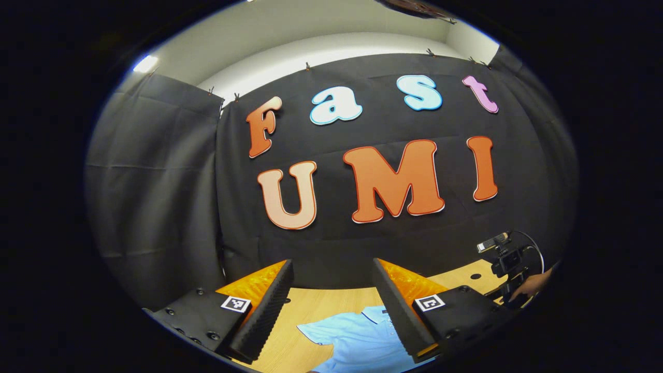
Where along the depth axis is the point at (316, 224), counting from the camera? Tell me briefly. From where the picture was taken, the point at (316, 224) is about 68.5 centimetres away.
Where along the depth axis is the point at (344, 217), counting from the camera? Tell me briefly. From where the picture was taken, the point at (344, 217) is about 66.0 centimetres away.
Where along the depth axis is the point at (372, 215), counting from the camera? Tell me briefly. From where the picture was taken, the point at (372, 215) is about 62.9 centimetres away.
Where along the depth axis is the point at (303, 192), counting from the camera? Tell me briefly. From where the picture was taken, the point at (303, 192) is about 70.1 centimetres away.
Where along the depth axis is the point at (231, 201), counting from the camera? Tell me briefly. From where the picture was taken, the point at (231, 201) is about 76.7 centimetres away.
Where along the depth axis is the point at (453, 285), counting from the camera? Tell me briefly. From where the picture was taken, the point at (453, 285) is about 43.4 centimetres away.
